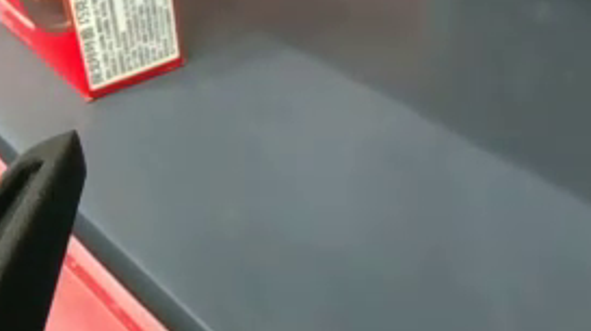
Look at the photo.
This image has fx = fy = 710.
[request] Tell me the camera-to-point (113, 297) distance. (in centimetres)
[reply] 22.7
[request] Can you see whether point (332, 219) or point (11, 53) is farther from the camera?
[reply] point (11, 53)
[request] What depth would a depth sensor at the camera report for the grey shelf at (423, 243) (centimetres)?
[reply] 24.3
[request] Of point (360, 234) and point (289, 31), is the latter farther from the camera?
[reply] Yes.
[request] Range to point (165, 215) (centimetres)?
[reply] 25.2
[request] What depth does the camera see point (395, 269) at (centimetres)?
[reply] 23.4
